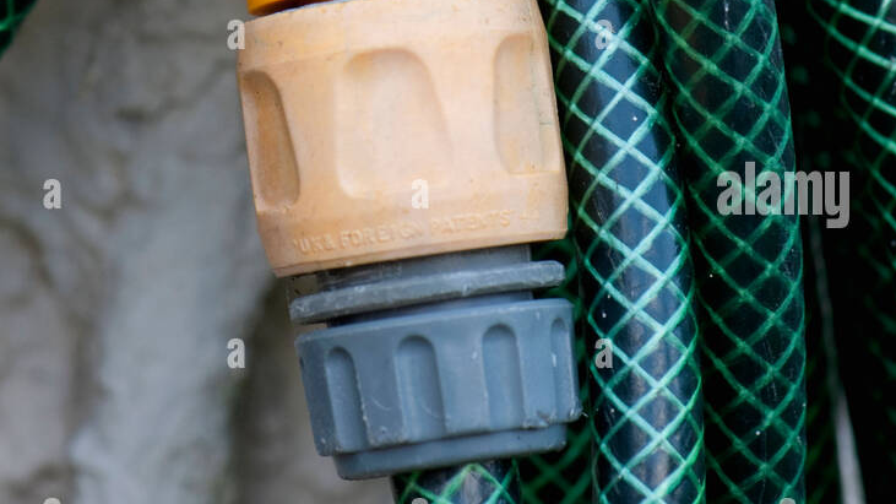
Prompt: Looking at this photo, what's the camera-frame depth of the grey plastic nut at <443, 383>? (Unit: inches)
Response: 11.7in.

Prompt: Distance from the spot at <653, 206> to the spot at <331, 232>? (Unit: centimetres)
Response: 4.5cm.

